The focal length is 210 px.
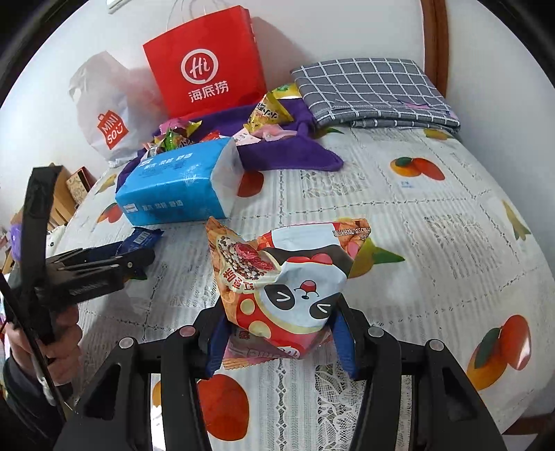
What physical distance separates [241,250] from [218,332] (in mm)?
35

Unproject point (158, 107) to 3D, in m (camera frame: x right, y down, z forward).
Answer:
(-0.304, -0.317, 0.392)

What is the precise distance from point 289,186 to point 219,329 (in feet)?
0.623

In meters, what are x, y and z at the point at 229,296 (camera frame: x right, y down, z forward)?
(-0.021, 0.025, 0.084)

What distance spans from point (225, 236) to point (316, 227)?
0.039m

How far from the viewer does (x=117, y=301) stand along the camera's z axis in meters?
0.171

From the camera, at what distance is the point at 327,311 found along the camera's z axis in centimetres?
8.4

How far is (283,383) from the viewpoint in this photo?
0.117 m

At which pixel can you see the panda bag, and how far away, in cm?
(288, 281), 8.0 cm

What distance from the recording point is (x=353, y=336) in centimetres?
7.3

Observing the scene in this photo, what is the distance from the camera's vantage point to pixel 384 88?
0.342 m

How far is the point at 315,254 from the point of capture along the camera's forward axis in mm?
84

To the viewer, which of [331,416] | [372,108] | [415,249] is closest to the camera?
[331,416]

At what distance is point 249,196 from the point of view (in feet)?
0.791

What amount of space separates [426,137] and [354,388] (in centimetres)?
38.3

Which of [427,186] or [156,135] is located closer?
[427,186]

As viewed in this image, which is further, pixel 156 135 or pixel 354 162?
pixel 156 135

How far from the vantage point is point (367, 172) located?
236 millimetres
